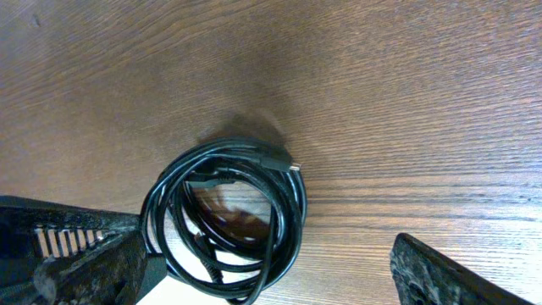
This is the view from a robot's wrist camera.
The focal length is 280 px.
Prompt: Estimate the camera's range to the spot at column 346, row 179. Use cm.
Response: 19.3

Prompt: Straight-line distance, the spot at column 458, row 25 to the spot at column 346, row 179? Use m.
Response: 0.110

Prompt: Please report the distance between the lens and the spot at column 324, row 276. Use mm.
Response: 216

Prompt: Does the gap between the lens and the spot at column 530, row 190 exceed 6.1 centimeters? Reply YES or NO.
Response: YES

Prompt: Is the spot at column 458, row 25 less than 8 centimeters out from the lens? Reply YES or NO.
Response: NO

